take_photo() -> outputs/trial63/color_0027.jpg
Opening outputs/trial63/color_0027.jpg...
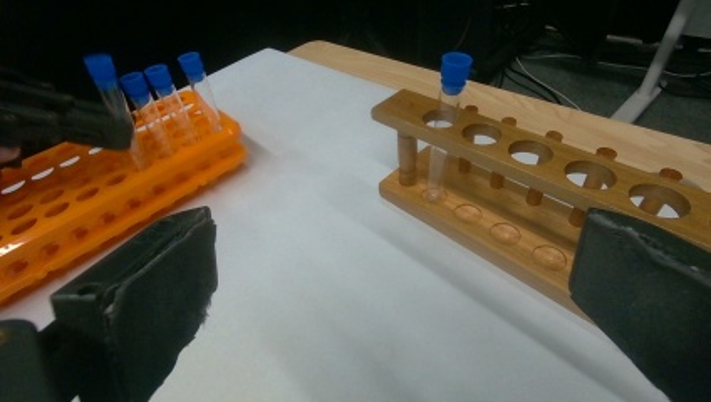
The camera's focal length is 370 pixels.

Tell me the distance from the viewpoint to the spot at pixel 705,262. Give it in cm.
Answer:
6.2 cm
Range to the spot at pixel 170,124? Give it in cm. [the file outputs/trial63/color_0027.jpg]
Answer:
35.2 cm
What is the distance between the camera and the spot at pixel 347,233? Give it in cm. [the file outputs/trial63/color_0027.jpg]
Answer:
28.6 cm
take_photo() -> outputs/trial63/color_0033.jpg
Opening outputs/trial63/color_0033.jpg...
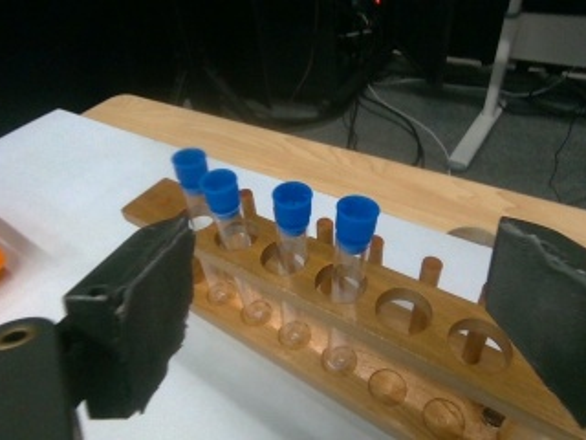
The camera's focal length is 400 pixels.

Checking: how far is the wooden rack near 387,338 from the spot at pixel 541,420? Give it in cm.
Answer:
5.5 cm
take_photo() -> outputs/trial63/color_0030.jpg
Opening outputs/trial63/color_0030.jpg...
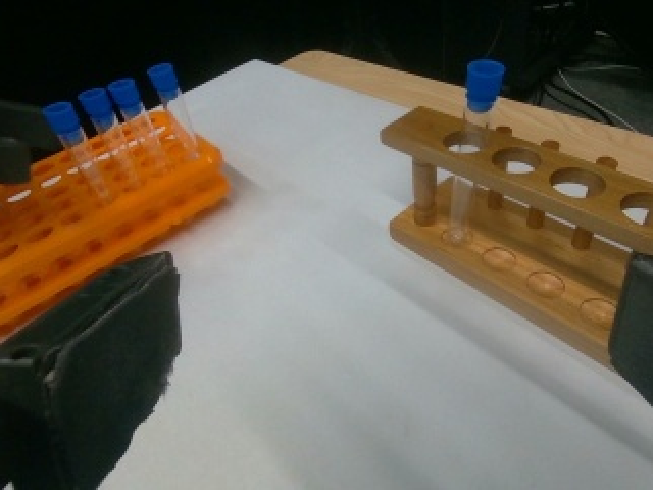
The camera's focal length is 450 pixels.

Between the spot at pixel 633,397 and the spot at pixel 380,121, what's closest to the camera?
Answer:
The spot at pixel 633,397
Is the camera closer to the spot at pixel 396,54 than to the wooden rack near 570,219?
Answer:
No
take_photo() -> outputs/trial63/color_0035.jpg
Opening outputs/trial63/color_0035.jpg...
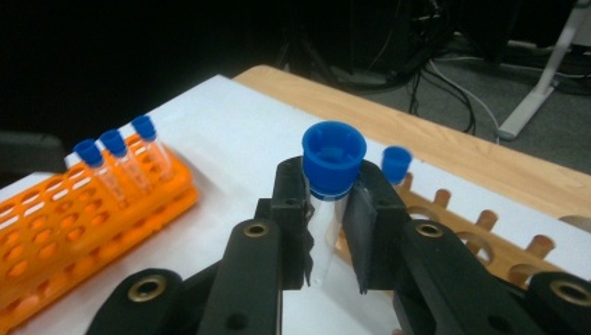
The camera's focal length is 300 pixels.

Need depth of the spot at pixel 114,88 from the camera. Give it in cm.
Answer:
90.3 cm
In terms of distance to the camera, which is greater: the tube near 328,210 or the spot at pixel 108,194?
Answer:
The spot at pixel 108,194
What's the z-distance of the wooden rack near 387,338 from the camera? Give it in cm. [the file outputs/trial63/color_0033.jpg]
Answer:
15.4 cm
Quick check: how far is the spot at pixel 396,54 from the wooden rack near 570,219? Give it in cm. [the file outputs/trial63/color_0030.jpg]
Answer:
153.8 cm
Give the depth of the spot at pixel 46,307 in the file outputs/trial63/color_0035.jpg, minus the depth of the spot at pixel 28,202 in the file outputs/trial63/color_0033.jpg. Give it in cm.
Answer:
-12.7 cm
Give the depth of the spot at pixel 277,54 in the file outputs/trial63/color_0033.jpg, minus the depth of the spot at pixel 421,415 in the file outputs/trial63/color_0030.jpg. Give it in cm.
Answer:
129.9 cm
